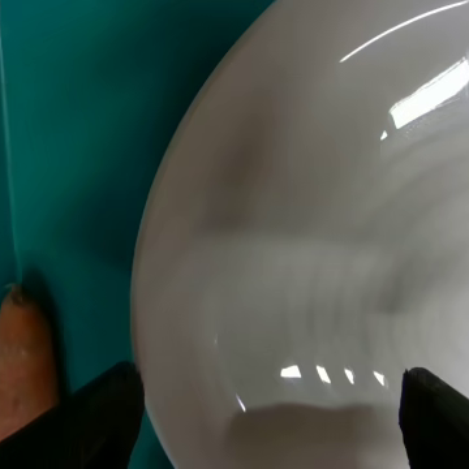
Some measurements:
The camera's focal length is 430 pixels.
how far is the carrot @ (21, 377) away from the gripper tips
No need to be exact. My estimate: 7 cm.
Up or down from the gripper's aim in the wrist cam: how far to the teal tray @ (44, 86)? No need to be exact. A correction of 6 cm up.
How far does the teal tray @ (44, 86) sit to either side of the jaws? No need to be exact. It's 6 cm to the left.
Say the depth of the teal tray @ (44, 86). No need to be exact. About 10 cm from the camera.
